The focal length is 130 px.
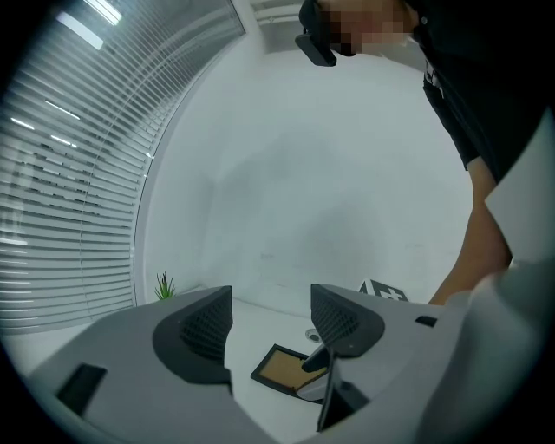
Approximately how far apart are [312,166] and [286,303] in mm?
563

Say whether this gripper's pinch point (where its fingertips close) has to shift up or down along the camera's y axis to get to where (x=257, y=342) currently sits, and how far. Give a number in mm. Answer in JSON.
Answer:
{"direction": "down", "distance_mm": 268}

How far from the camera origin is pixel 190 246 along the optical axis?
490 millimetres

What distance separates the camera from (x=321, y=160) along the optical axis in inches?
19.72

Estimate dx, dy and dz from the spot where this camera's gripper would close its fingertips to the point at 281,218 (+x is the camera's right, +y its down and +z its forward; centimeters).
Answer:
(1.0, -6.6, 40.1)

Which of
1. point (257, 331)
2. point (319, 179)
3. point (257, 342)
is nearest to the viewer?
point (257, 342)

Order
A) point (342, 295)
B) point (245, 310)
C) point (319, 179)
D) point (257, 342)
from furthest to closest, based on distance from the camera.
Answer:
point (319, 179)
point (245, 310)
point (257, 342)
point (342, 295)

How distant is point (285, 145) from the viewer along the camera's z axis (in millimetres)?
541

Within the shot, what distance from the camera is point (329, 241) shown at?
0.46 meters

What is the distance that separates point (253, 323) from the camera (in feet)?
1.17

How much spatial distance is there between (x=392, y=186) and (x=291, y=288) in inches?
23.16

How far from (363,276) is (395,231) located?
8.58 inches

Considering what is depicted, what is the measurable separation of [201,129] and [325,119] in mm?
570

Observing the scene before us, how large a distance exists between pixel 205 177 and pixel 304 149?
45.6 centimetres

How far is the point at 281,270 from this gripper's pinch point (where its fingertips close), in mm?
405

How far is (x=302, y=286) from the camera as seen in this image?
468mm

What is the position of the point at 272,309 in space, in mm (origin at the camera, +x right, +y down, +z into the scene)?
(-17, 357, 478)

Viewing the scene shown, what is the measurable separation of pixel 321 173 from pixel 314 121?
0.28 metres

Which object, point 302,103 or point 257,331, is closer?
point 257,331

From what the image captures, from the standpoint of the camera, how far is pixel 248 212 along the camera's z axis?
0.54 m

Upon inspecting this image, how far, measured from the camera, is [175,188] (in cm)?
39.6

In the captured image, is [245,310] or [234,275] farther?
[234,275]

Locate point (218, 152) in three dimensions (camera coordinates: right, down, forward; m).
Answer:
(-0.292, -0.349, 0.575)

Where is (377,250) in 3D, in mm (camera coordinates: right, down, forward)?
(384, 107, 422)

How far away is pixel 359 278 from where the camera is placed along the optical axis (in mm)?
426

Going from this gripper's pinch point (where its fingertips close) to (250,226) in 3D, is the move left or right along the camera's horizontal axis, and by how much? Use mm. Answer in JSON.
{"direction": "left", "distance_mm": 119}

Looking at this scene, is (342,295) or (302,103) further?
(302,103)
